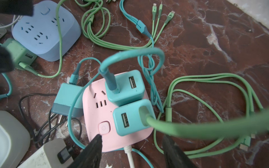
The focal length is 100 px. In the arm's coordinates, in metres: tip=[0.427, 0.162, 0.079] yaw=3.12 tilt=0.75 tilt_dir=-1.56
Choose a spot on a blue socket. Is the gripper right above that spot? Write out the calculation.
Blue socket: at (43, 28)
Spot straight below the gripper: (130, 131)
Offset right in the image ≈ -0.160 m
Offset up in the image ≈ 0.164 m
Image right, in the arm's axes = (cos(yaw), sin(yaw)) = (cos(3.12), sin(3.12)) = (-1.000, 0.022)
Image up, in the arm's axes = (-sin(yaw), cos(yaw)) = (-0.022, -1.000)
Move = offset right × image right + offset up × image up = -0.160 × (-1.000, 0.022) + 0.164 × (-0.022, -1.000) = (0.156, -0.168) m
New position = tip + move = (0.427, 0.162) + (0.156, -0.168) = (0.583, -0.006) m
Length of the move = √(0.156² + (-0.168)²) = 0.229 m
Lined up (within 0.02 m)? 0.229 ≥ 0.02, so no
